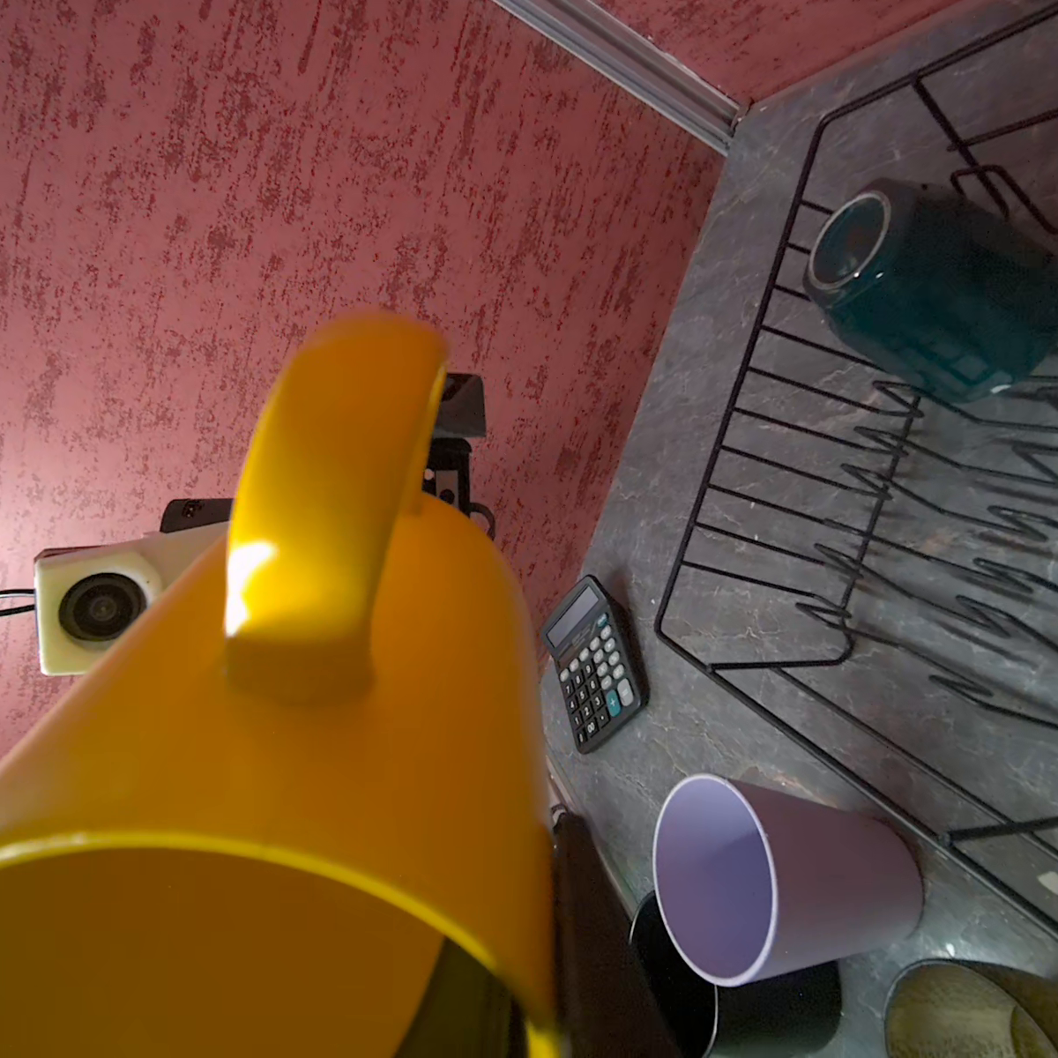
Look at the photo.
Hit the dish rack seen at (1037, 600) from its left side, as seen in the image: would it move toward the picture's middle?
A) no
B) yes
A
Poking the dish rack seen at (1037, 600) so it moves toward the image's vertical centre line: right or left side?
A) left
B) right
B
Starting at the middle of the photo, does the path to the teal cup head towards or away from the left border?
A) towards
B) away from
B
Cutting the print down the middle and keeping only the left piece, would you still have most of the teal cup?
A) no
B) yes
A
